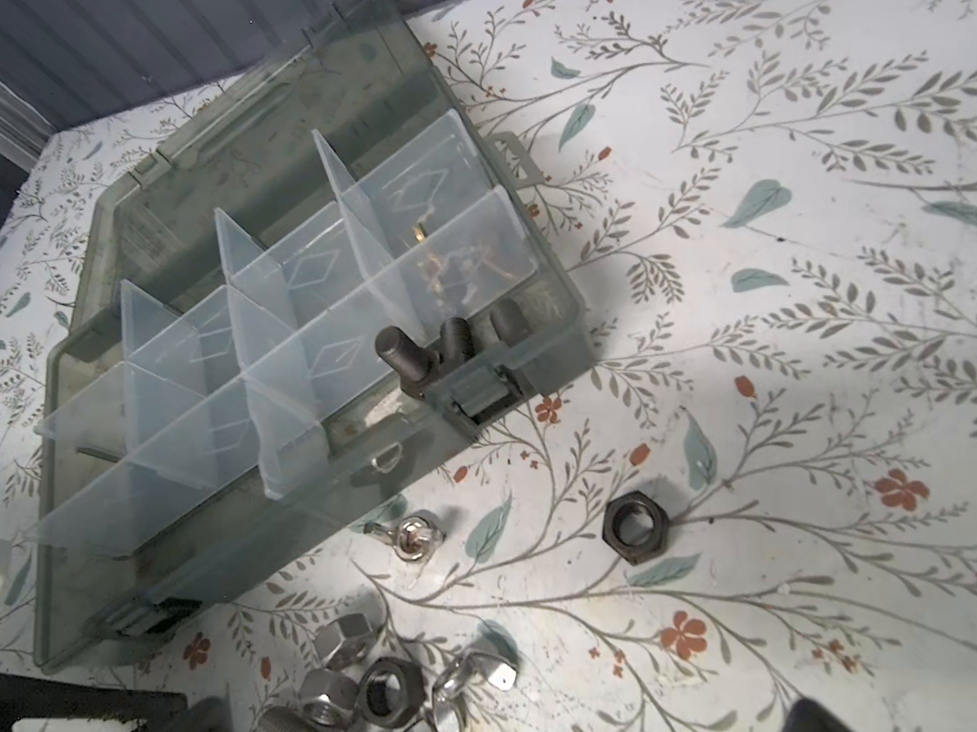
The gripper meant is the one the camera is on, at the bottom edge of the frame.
1. How far must I translate sideways so my jaws align with the large dark nut at (391, 680) in inches? Just the number. Use signs: + is right.
-2.1
2. The black nut at (632, 513) closer than 7 inches to the fingertips? True or false?
True
3. How far ahead along the tool axis is the large dark nut at (391, 680) from the TCP in inches? Just the number.
4.1
